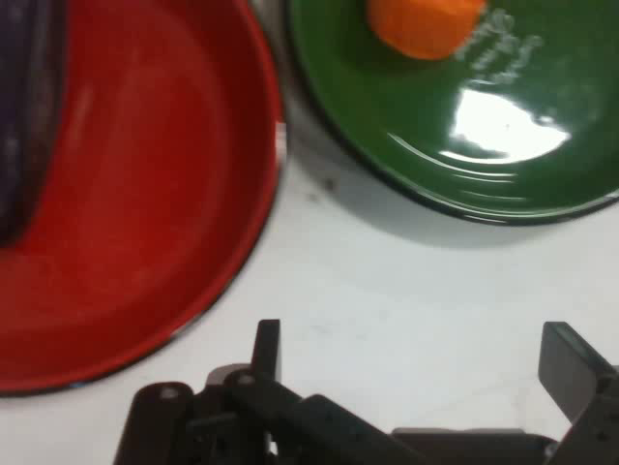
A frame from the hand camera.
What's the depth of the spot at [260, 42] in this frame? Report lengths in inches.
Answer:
Approx. 10.9 in.
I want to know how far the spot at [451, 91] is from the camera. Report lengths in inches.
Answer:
Approx. 12.4 in.
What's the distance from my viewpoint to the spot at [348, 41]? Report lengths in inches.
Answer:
Approx. 12.3 in.
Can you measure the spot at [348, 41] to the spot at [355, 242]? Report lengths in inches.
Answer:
Approx. 4.2 in.
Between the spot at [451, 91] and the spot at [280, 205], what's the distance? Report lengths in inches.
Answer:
Approx. 4.4 in.
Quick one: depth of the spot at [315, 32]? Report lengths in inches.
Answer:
Approx. 12.0 in.
